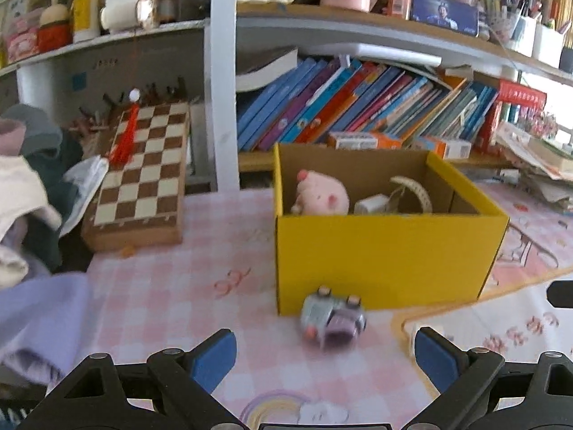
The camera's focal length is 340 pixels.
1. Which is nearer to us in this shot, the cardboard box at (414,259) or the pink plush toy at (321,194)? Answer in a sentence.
The cardboard box is closest.
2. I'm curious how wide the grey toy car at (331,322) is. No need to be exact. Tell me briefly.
Roughly 0.06 m.
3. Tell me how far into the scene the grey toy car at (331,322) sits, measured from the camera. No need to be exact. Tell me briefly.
Estimated at 0.30 m.
